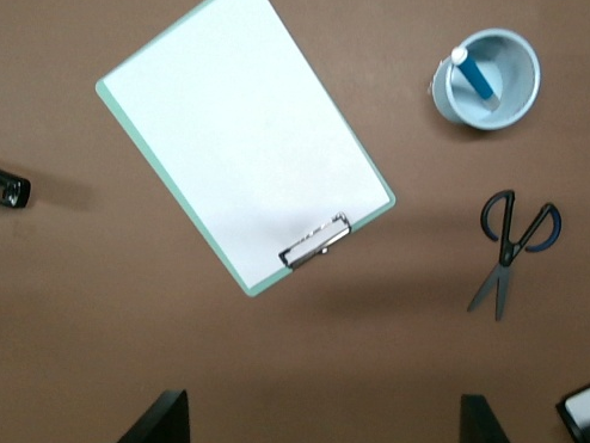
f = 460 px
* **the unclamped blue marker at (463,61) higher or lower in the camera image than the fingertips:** higher
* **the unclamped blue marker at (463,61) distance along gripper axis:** 28.8 centimetres
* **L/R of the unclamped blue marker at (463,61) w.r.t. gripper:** right
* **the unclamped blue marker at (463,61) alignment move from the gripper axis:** 11.1 centimetres right, then 19.1 centimetres up
